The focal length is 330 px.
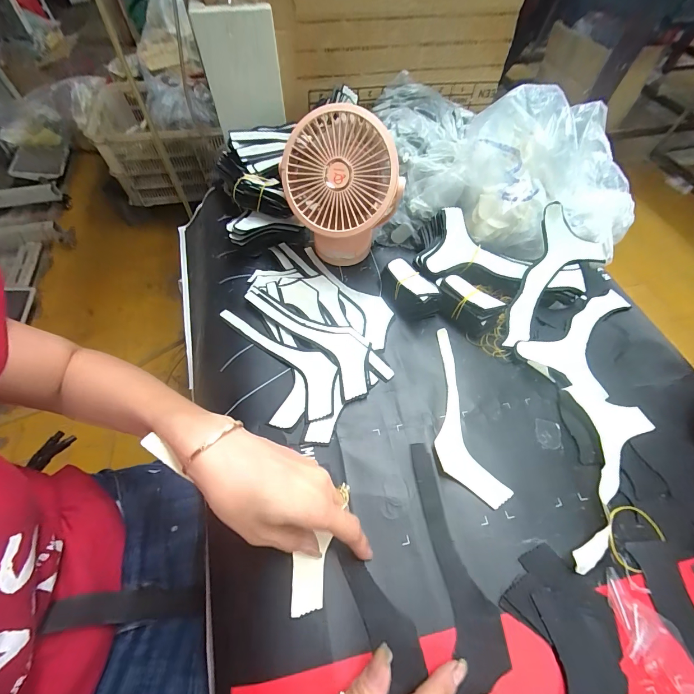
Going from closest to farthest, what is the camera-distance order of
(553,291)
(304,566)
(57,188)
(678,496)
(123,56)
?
1. (304,566)
2. (678,496)
3. (553,291)
4. (123,56)
5. (57,188)

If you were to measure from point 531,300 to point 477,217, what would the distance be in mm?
132

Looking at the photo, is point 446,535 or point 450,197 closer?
point 446,535

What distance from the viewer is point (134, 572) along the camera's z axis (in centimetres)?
32.2

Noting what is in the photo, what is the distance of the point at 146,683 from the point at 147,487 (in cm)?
17.8

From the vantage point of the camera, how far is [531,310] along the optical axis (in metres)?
0.382

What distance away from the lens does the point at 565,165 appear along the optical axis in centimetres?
39.5

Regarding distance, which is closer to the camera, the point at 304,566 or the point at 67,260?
the point at 304,566

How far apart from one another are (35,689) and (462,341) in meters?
0.485

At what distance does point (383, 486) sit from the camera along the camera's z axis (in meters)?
0.297

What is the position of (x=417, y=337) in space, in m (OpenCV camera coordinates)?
(0.083, -0.011, 0.383)

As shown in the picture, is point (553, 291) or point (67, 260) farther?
point (67, 260)

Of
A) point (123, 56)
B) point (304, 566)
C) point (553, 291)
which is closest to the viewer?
point (304, 566)

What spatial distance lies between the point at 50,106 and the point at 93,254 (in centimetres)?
85.8

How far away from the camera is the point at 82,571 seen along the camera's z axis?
0.983 feet

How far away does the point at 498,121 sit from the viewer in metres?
0.395

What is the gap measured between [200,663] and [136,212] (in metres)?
1.590

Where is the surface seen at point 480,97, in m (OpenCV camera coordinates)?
(0.219, -0.411, 0.537)

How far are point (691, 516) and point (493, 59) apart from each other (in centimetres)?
62.3

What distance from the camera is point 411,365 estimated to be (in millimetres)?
364

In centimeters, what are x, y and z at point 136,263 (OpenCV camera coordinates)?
(-91.9, -36.4, 142.3)

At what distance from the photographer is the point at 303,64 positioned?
44.4 centimetres

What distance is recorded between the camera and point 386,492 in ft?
0.967
